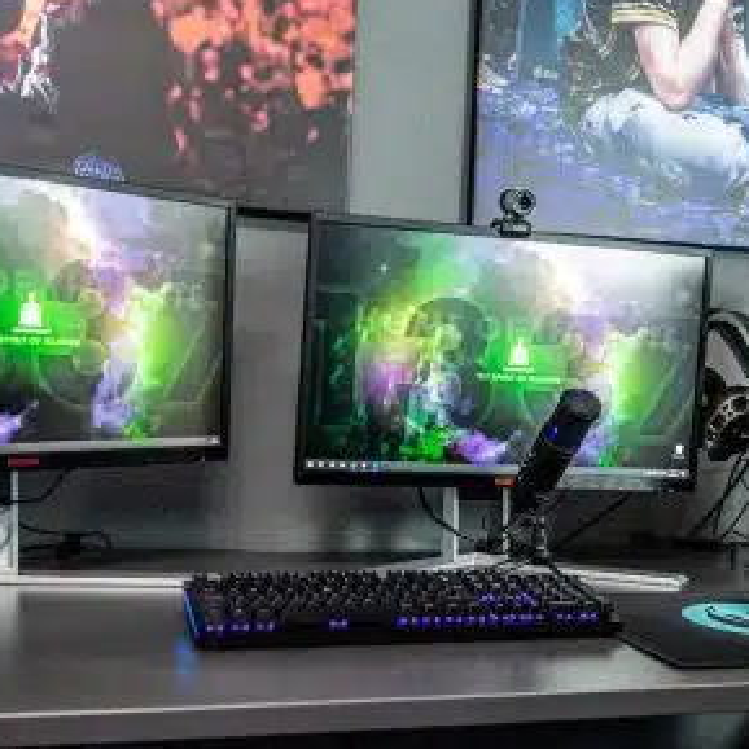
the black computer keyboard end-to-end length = 0.41 m
